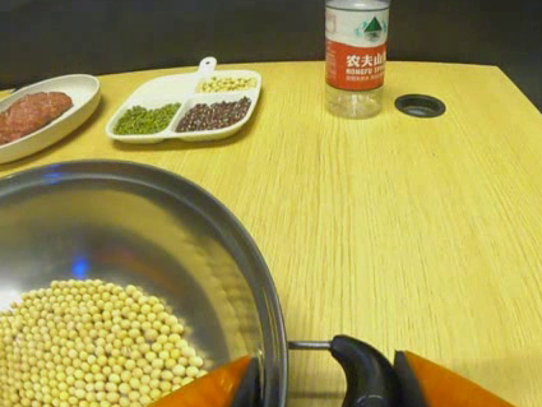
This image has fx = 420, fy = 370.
The 3D distance between the spot at (520, 28) and the spot at (258, 204) comes to 43.9 centimeters.
The distance between the lens and the spot at (480, 348) is 18.6 centimeters.
Seen from the camera, the spot at (520, 28) lies at a depth of 42.0 centimeters.
The spot at (265, 111) is at a depth of 42.4 centimeters.
Along the optical axis, the spot at (197, 60) is offset behind the spot at (435, 88) by 11.9 centimeters.
Relative to the camera, the spot at (323, 264) sits at a depth of 25.2 centimeters.
The 3D distance between the spot at (197, 60) and the spot at (265, 111) comes to 20.5 centimeters.
From where the picture was taken, the spot at (258, 204) is about 30.7 centimeters away.
